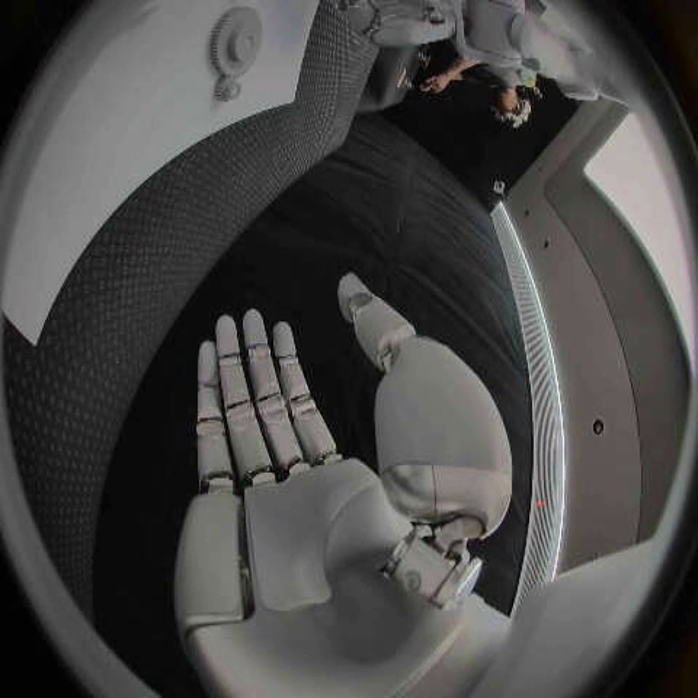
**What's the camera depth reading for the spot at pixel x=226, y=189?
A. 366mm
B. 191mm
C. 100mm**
B

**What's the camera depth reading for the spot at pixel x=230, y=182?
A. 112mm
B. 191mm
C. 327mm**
B

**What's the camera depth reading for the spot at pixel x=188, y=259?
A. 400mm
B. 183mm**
B

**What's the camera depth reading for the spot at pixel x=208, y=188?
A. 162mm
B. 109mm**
A

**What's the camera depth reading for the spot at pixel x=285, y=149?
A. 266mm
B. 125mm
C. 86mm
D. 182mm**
A

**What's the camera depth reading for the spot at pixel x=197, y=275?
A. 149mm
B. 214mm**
B

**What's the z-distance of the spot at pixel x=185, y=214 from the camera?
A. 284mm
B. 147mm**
B

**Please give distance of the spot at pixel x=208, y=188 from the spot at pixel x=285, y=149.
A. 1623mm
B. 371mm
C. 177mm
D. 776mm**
C

